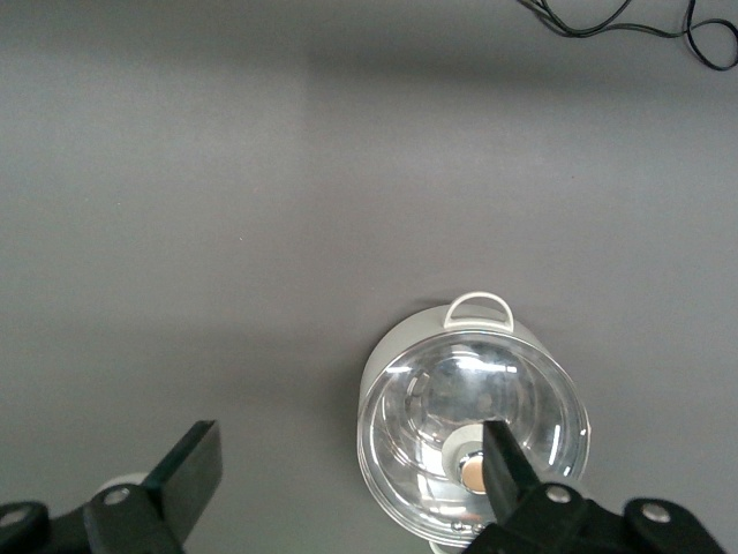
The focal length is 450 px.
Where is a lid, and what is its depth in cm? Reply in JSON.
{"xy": [457, 380], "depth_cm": 56.8}
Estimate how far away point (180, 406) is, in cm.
60.8
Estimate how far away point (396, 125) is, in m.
0.546
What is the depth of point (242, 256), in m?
0.575
